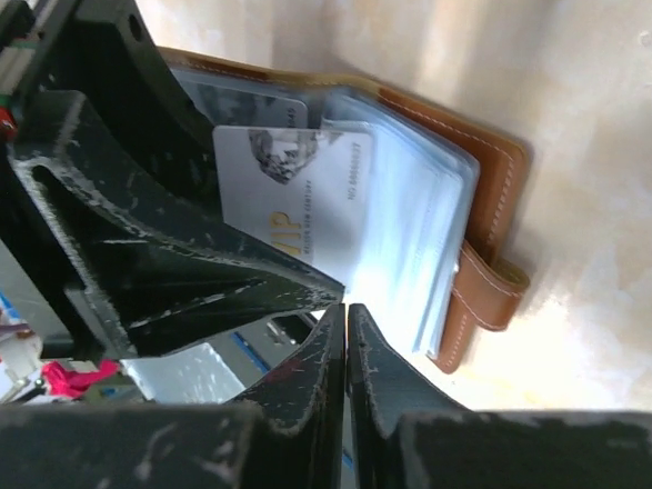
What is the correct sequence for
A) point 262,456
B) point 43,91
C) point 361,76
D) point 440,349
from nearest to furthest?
point 262,456, point 43,91, point 361,76, point 440,349

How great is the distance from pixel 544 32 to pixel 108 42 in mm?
120

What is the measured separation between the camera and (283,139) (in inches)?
6.60

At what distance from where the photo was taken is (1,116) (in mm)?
110

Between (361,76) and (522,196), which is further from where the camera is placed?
(361,76)

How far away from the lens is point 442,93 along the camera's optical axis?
0.493ft

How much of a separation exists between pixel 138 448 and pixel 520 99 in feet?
0.430

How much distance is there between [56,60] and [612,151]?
0.477 feet

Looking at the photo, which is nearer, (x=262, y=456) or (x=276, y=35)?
(x=262, y=456)

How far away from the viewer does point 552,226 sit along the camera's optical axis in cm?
13.9

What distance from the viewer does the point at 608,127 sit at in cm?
11.6

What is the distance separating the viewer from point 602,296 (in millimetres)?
135

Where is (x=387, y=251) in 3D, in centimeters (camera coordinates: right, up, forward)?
(2.4, -0.3, 18.4)

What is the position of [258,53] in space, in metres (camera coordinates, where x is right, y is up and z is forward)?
(-0.030, 0.085, 0.217)

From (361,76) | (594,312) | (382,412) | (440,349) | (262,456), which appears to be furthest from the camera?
(440,349)

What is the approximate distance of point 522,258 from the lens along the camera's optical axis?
0.152m

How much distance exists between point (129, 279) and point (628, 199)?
0.498 feet

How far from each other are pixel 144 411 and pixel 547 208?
0.132 metres

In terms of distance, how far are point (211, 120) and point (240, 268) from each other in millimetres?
62

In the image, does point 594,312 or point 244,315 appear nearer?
point 594,312

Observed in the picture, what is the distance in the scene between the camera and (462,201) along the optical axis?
0.144 m

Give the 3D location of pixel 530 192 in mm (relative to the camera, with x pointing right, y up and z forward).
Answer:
(62, 16, 140)

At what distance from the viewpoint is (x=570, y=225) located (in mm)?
135
